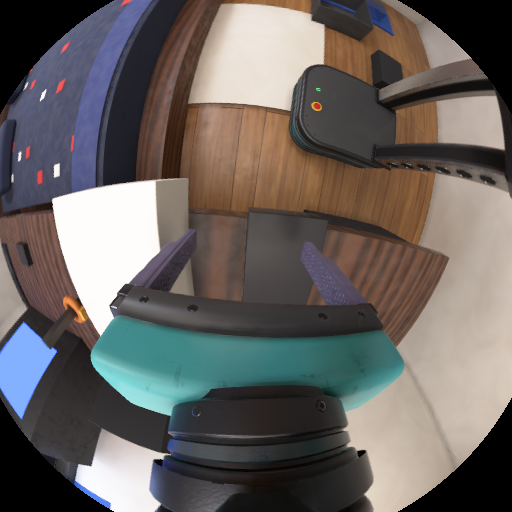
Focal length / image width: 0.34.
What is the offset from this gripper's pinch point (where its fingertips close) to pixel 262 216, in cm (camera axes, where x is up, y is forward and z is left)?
(4.0, 3.1, -1.5)

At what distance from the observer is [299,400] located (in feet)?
0.106

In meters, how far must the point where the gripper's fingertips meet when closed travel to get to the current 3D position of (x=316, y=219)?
0.108

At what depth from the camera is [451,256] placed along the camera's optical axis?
768 millimetres

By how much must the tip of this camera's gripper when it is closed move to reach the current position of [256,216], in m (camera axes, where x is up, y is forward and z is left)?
(0.040, 0.030, -0.007)

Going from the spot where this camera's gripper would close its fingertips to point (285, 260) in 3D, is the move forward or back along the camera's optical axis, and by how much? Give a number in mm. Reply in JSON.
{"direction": "forward", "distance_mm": 61}

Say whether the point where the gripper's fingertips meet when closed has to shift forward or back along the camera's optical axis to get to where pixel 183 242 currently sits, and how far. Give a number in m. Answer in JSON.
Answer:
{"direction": "back", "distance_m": 0.050}

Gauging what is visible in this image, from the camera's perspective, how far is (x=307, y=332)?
0.065 m

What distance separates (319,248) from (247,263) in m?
0.115

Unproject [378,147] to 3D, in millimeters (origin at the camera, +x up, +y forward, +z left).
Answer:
(509, 575, -575)

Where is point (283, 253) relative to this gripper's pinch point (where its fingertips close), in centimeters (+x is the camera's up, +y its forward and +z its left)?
(-1.0, 5.6, -4.8)

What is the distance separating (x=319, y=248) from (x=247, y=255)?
112mm

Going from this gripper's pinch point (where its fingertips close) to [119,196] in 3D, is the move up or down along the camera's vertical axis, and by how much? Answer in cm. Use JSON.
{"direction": "up", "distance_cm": 5.2}

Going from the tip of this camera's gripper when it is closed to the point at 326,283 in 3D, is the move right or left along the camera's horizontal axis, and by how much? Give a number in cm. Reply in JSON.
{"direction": "right", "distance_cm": 6.7}

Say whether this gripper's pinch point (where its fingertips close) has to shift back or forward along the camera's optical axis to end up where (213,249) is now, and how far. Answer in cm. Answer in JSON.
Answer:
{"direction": "forward", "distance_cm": 9.1}

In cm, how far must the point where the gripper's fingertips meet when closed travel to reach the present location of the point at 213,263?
12.8

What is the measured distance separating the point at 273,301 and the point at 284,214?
0.501 feet

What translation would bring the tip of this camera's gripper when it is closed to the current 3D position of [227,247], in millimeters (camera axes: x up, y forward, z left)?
(1, 91, 42)

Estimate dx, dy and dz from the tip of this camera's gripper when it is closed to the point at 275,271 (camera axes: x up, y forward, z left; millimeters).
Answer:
(-38, 69, -37)

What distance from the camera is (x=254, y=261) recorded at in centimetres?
26.8
